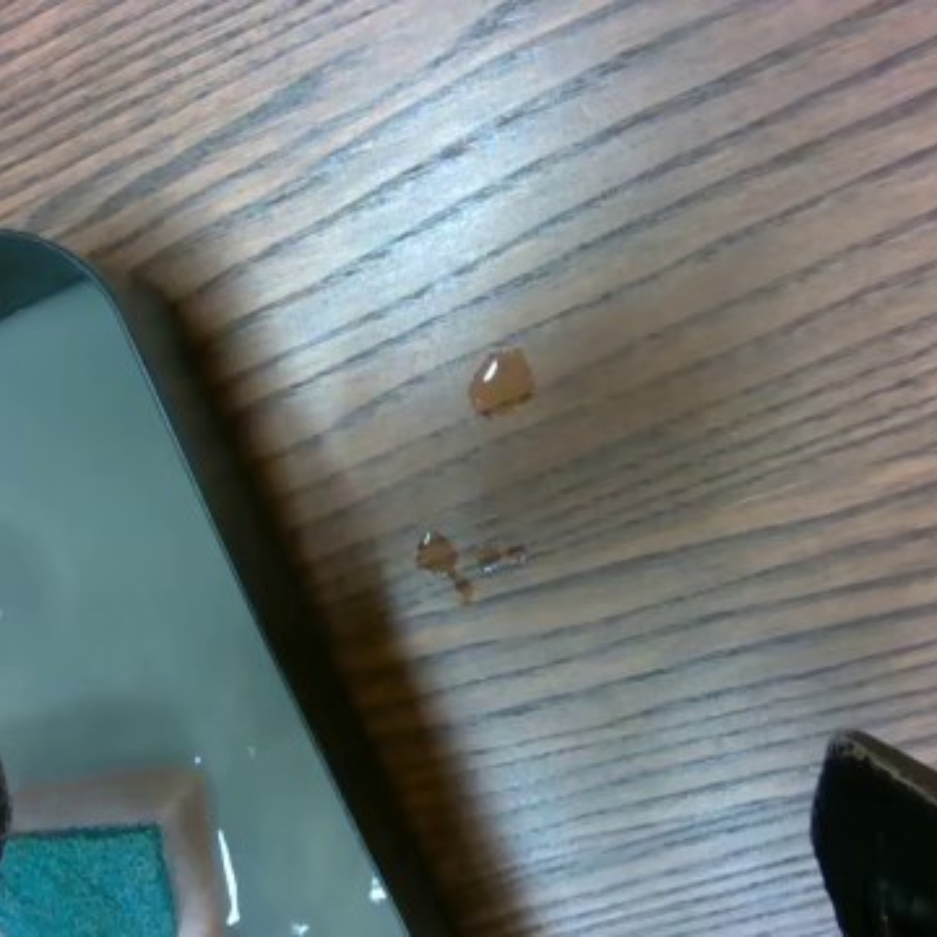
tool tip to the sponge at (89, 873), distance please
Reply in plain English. Looks like 13.6 cm.
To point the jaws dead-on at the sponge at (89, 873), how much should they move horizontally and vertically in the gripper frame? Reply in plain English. It's 7.3 cm left and 9.4 cm down.
